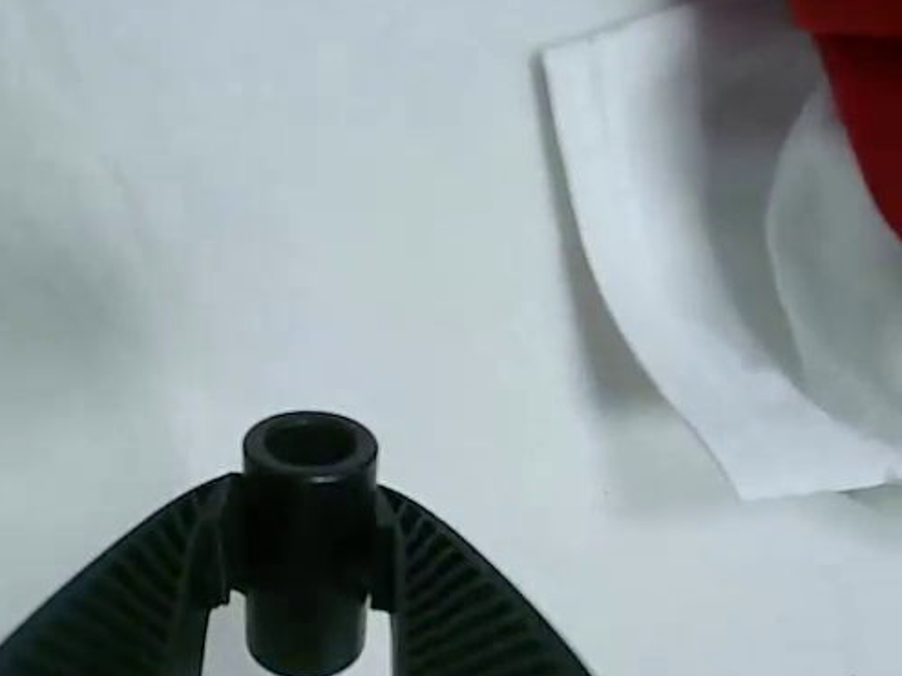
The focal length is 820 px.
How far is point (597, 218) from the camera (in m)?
0.182
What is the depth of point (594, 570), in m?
0.215
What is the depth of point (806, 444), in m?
0.191
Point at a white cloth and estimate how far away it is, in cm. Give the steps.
Pixel: (676, 105)
Edge pixels: (671, 11), (772, 496)
Span in pixels = √((772 - 671)² + (496 - 11)²) = 495 px
Physical span ≈ 10.9 cm
Distance = focal length × physical span / span in pixels = 820 × 10.9 / 495 = 18.1 cm
